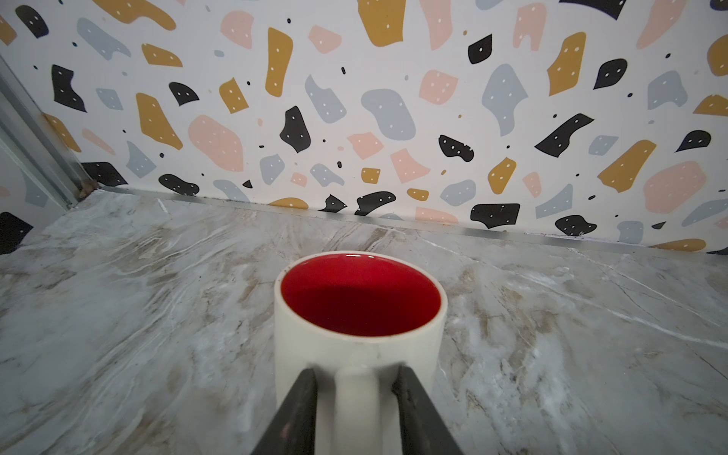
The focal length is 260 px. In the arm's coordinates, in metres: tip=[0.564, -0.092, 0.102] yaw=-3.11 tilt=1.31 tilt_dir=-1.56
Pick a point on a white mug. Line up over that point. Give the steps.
White mug: at (342, 357)
Going straight down, the gripper lands at: (360, 381)
Offset right in the image ≈ -0.007 m
Offset up in the image ≈ 0.001 m
Image right, in the arm's axes = (cos(yaw), sin(yaw)) = (cos(-3.11), sin(-3.11)) = (-1.000, -0.032)
Image up, in the arm's axes = (-sin(yaw), cos(yaw)) = (0.032, -1.000)
Move = offset right · image right + offset up · image up = -0.007 · (-1.000, -0.032) + 0.001 · (0.032, -1.000) = (0.007, -0.001) m
New position = tip + move = (0.564, -0.092) + (0.007, -0.001) = (0.571, -0.093) m
Distance to move = √(0.007² + (-0.001)²) = 0.007 m
Lined up before the move (within 0.02 m)? 0.007 < 0.02, so yes
